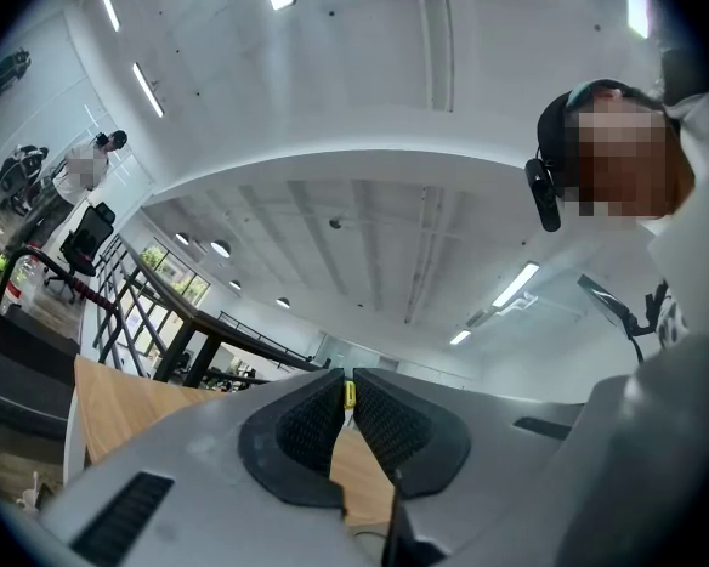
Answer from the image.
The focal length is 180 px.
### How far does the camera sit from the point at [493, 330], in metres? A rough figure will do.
About 4.1 m.

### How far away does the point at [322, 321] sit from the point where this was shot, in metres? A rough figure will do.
6.7 m.

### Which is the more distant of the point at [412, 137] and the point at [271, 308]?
It's the point at [271, 308].

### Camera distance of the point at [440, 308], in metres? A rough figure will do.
I'd estimate 4.7 m.

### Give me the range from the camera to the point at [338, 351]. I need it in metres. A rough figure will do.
I'd estimate 6.7 m.

